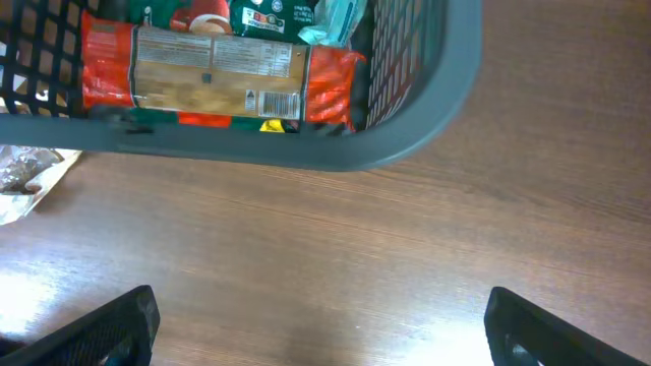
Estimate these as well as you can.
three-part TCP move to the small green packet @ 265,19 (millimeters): left 64, up 83 and forward 329
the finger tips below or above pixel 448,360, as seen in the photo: above
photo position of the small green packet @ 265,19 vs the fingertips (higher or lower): higher
